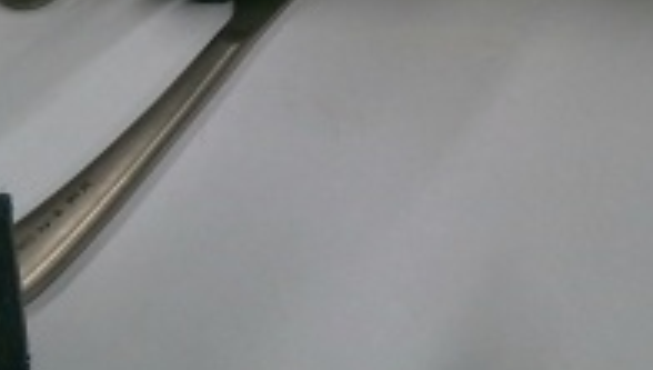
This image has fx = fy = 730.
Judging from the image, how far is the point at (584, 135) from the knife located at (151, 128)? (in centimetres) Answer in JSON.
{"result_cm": 13.0}
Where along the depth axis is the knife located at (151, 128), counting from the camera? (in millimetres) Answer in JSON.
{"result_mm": 198}
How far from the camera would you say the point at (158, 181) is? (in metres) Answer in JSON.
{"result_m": 0.189}
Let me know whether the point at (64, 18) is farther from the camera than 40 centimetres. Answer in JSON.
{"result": false}
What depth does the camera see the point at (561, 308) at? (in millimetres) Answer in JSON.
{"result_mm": 179}
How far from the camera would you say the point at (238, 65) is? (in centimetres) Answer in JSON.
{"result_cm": 22.4}
